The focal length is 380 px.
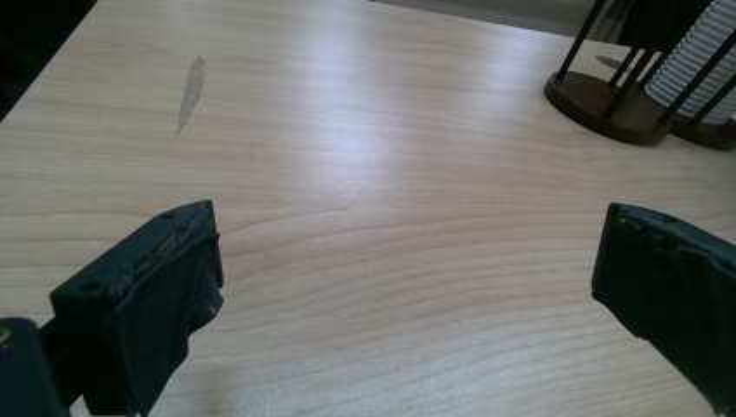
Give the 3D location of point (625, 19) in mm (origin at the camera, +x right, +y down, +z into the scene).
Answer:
(1052, -771, 1525)

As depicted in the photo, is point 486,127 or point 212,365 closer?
point 212,365

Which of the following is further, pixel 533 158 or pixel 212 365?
pixel 533 158

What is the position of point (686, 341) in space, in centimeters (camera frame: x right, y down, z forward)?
(5.9, 2.5, 7.0)

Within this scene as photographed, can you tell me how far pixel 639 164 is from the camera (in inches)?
11.01

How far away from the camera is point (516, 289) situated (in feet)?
0.532

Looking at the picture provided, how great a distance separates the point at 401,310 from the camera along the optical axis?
0.143m

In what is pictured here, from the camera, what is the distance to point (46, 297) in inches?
4.63

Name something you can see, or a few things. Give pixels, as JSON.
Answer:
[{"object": "holder", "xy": [608, 105]}]

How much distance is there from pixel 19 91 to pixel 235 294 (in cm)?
143.4

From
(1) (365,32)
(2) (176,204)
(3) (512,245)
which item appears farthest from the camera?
(1) (365,32)

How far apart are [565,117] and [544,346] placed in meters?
0.231

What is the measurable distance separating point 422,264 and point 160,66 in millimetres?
200

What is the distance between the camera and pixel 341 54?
30.2 cm

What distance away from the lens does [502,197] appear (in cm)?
20.9

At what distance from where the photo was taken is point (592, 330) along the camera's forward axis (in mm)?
155

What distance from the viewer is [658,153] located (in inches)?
11.88

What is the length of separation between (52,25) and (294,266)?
51.30 inches
